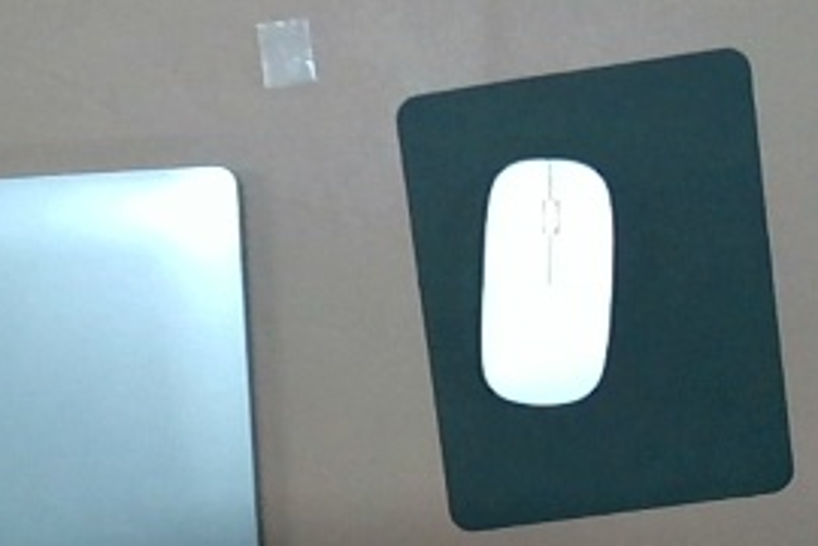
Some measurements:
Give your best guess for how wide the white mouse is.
The real-world width of the white mouse is close to 6 cm.
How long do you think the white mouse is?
The longest visible dimension of the white mouse is 11 cm.
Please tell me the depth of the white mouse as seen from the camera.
The distance between the lens and the white mouse is 55 cm.
